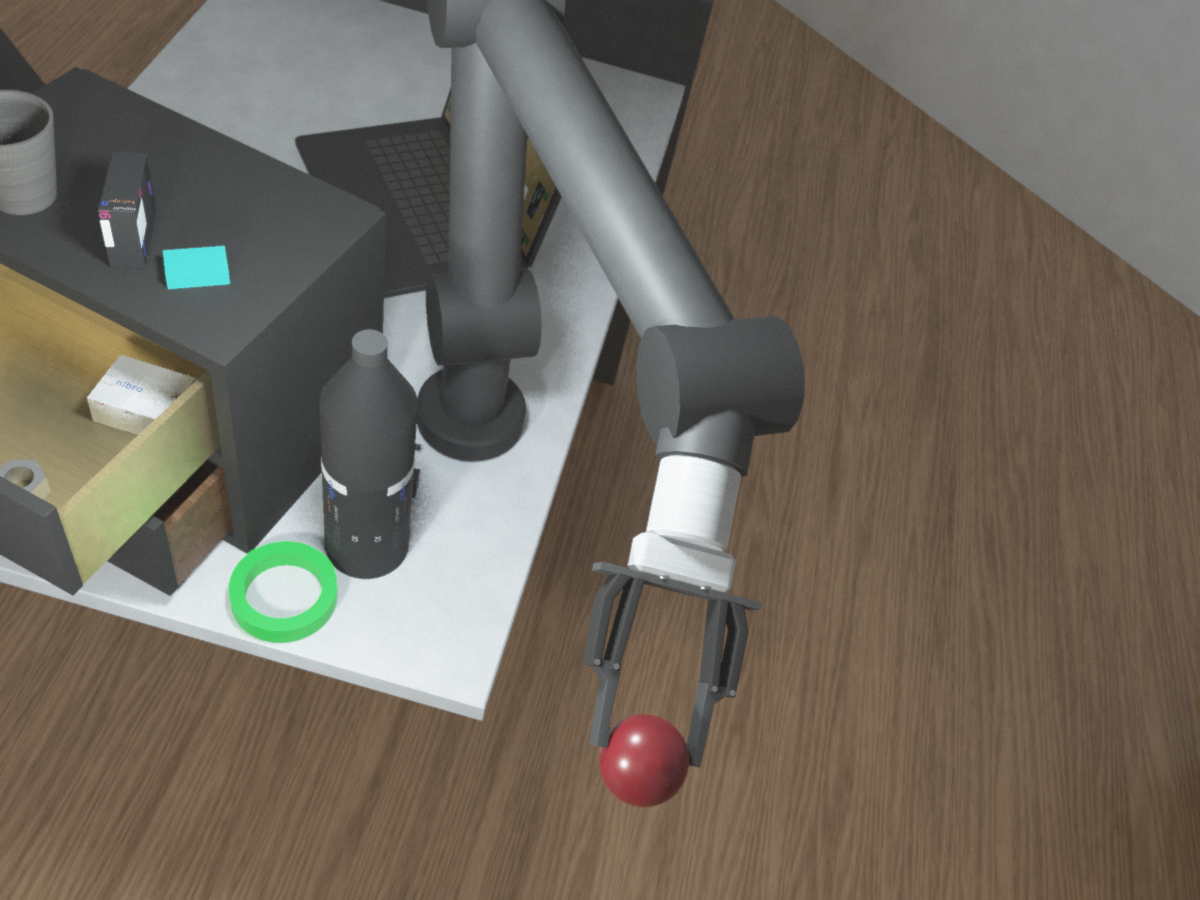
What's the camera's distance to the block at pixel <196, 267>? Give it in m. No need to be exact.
1.0 m
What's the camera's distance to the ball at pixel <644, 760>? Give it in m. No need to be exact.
0.8 m
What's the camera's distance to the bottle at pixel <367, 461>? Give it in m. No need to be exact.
1.0 m
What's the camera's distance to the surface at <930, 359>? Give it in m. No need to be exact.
2.6 m
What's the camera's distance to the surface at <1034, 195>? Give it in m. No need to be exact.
3.1 m
